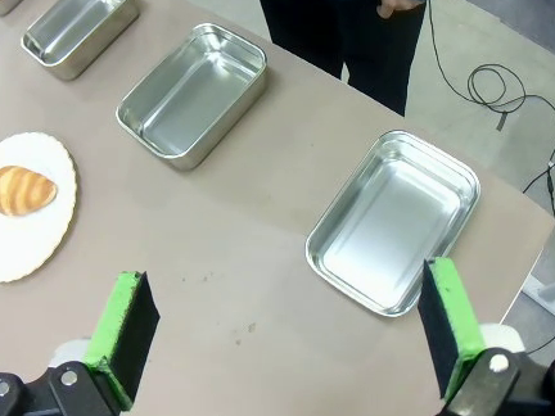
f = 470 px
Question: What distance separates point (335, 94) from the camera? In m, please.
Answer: about 0.585 m

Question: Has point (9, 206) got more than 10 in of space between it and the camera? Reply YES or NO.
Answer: YES

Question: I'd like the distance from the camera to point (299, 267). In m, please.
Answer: about 0.520 m

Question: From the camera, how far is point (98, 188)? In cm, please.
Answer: about 58.9 cm

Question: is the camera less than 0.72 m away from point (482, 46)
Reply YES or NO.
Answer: NO

